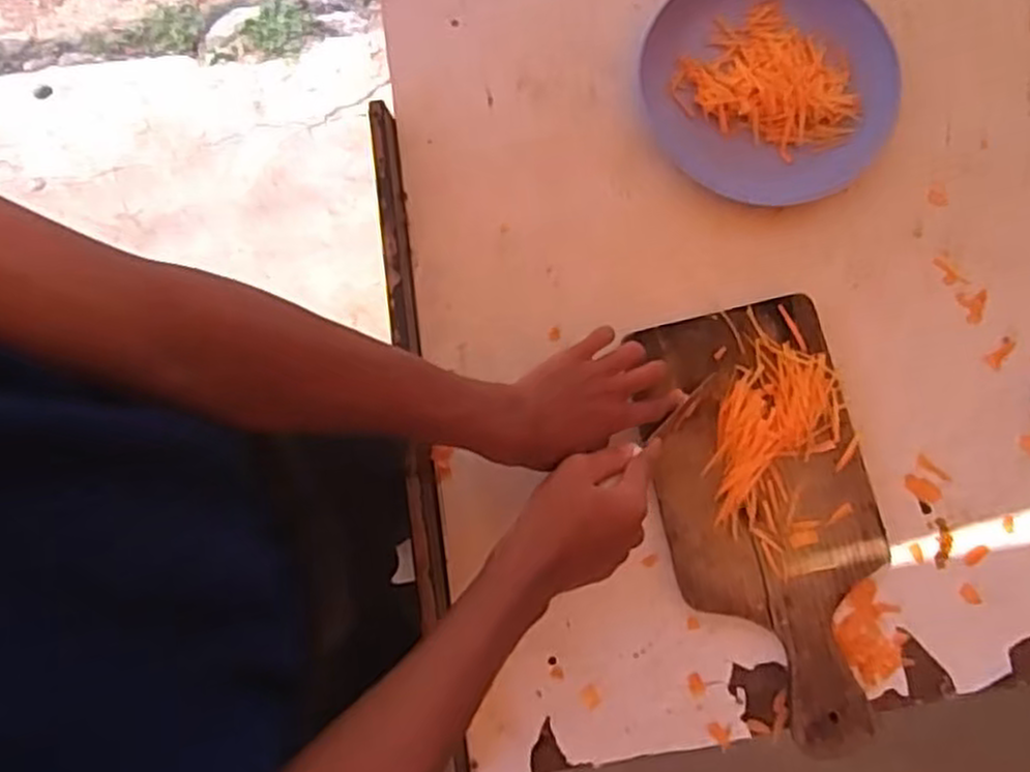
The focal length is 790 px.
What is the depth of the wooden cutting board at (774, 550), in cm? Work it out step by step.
Endpoints: (721, 311), (832, 748)
True size ~ 36.0 cm
Size in pixels = sqrt((832 - 721)**2 + (748 - 311)**2) = 451 px
Depth = focal length * true size / size in pixels = 790 * 36.0 / 451 = 63.1 cm
